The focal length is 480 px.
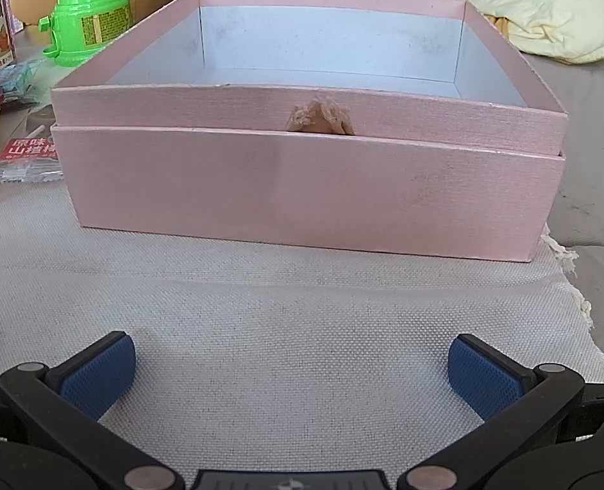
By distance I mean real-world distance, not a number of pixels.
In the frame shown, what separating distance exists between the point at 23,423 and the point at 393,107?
0.14 metres

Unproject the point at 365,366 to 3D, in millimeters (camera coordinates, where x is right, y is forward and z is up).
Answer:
(20, 150, -39)

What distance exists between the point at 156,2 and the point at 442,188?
5.061ft

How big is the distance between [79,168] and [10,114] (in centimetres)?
18.4

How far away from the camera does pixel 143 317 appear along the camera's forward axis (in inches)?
6.42

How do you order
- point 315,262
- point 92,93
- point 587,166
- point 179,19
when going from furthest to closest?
point 587,166 > point 179,19 > point 315,262 > point 92,93

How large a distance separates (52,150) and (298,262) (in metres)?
0.15

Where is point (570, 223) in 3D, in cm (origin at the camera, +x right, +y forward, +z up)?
(23.2, 36.5, 1.6)

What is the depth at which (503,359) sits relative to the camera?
107 millimetres

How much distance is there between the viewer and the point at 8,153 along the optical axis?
22.2 cm

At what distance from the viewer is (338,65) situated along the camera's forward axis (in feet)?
1.08

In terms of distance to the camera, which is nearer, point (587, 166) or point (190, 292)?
point (190, 292)

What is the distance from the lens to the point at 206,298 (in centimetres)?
17.1

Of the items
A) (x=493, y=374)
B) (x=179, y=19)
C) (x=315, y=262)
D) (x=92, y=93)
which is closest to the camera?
(x=493, y=374)

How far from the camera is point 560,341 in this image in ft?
0.51

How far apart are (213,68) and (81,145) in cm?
19.4

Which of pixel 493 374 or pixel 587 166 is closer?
pixel 493 374

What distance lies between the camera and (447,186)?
165 mm

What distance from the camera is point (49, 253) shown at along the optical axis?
0.612 ft

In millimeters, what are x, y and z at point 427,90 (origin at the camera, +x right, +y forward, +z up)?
(89, 316, 108)

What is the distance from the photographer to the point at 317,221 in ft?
0.60

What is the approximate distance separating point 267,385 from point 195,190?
80 millimetres

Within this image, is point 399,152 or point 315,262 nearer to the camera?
point 399,152
